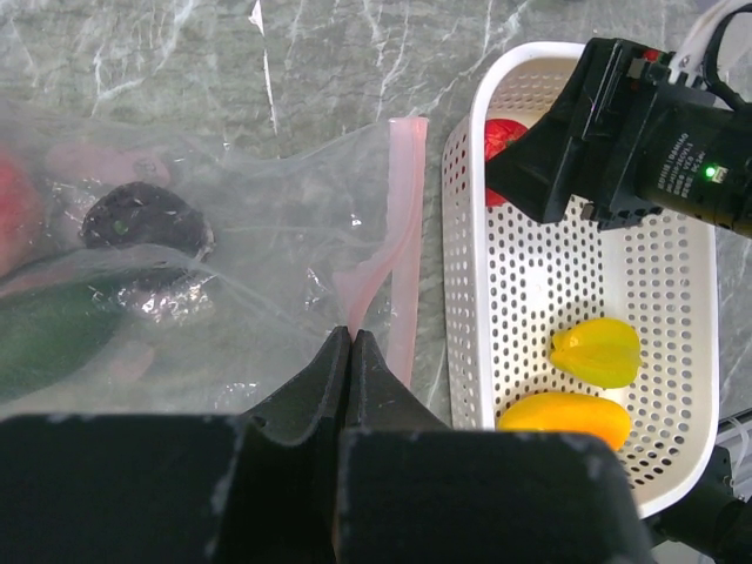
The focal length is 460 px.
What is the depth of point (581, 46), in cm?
32.8
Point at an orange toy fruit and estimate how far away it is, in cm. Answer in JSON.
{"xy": [564, 418], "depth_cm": 37.1}
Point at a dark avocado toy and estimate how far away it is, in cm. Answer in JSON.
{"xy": [143, 221], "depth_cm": 29.9}
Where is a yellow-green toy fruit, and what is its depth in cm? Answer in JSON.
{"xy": [596, 350], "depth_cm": 38.8}
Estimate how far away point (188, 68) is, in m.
0.313
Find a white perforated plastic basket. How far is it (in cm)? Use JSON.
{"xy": [461, 272], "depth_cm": 33.4}
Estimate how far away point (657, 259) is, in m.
0.425
